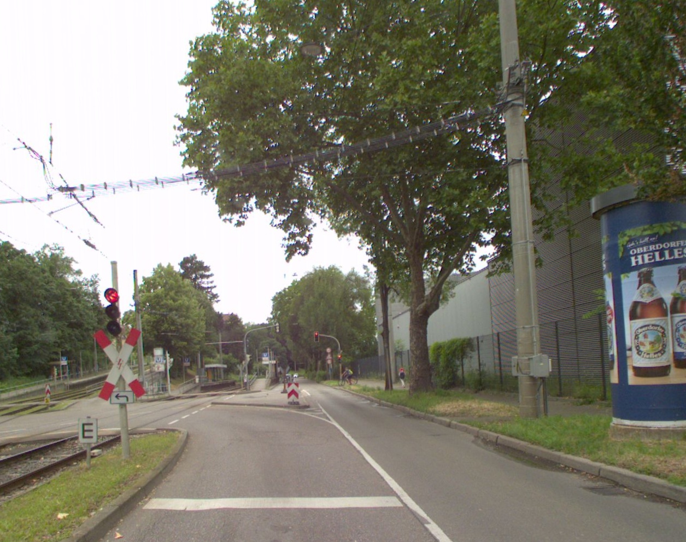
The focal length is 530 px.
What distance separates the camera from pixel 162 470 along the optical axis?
23.1 feet

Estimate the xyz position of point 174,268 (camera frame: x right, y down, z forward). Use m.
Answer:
(-20.01, -0.31, 61.35)

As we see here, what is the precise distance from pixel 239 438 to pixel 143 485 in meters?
5.98

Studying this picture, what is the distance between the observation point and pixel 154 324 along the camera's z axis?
2269 inches

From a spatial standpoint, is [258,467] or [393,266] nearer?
[258,467]

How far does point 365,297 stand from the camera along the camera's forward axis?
7590 cm

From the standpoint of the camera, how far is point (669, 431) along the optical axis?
344 inches

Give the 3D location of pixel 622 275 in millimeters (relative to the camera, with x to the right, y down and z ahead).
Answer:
(4580, 158, 9573)

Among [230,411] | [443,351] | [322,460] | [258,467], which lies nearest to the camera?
[258,467]

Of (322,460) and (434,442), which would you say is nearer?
(322,460)

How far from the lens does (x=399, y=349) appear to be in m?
46.2

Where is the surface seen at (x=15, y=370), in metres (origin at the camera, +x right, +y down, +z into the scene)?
(-41.06, 11.90, 60.89)

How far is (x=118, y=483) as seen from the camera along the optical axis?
6051 mm

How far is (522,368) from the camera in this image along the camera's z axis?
42.5 ft

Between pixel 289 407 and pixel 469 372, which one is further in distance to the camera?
pixel 469 372

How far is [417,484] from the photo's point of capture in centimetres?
689

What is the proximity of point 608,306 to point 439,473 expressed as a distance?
440 centimetres

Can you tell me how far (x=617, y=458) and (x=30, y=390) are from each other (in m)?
61.4

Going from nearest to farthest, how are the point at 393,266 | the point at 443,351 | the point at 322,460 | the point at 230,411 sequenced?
the point at 322,460
the point at 230,411
the point at 393,266
the point at 443,351

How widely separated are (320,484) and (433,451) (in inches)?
149

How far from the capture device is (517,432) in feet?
35.2

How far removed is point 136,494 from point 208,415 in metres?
13.8

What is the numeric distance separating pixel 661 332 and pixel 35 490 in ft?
32.1
